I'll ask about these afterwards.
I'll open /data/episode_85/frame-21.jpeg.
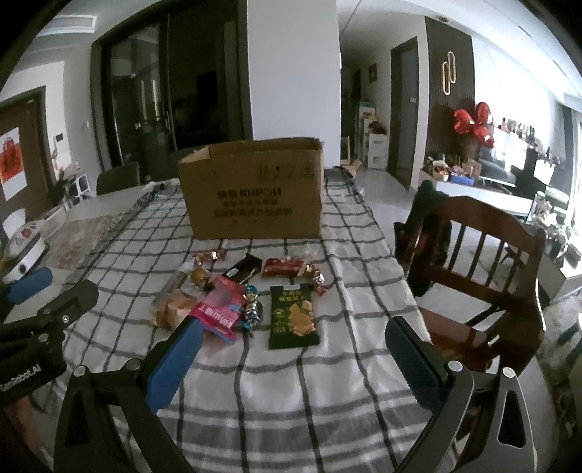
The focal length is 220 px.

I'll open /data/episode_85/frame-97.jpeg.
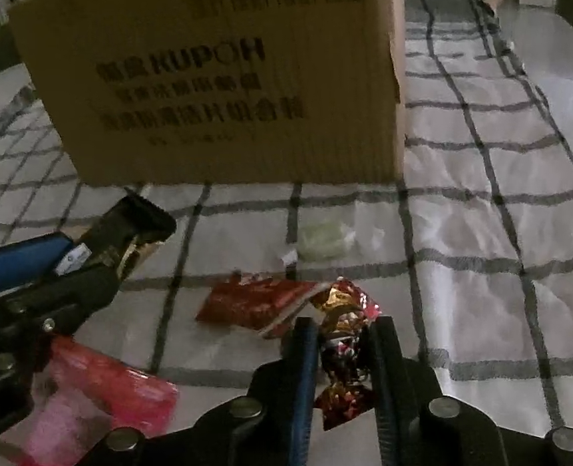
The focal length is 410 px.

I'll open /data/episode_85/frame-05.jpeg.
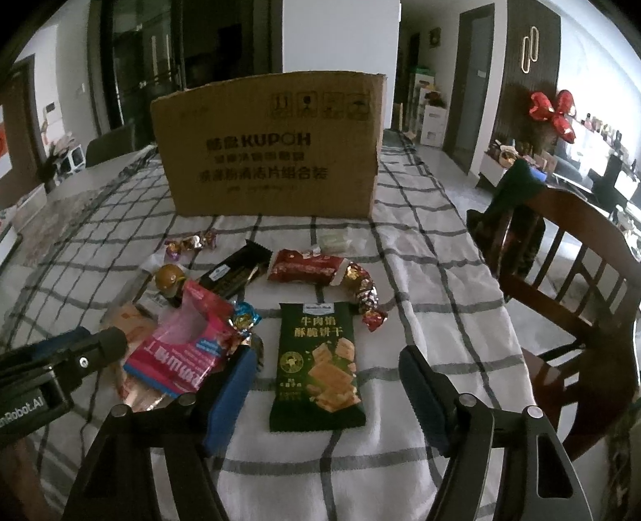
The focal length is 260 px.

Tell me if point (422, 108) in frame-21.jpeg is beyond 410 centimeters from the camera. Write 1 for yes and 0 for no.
0

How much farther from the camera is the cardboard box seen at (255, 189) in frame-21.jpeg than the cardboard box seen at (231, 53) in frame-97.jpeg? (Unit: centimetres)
14.6 centimeters.

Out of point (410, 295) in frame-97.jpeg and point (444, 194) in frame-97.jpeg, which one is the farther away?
Point (444, 194) in frame-97.jpeg.

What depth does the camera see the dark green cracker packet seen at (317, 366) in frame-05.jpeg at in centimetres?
Approx. 13.8 centimeters.

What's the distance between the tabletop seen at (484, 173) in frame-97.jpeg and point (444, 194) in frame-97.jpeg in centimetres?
Approx. 3.2 centimeters.

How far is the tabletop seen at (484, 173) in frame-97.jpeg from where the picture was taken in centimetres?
Approx. 21.7 centimeters.

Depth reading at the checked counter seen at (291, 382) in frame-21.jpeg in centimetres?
Approx. 18.3 centimeters.

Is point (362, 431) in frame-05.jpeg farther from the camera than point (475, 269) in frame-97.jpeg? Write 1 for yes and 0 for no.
0

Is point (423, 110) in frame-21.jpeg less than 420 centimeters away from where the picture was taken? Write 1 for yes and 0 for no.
1

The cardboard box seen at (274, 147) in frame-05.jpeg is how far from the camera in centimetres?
Approx. 21.6 centimeters.

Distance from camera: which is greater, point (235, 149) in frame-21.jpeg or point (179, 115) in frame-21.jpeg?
Point (179, 115) in frame-21.jpeg.

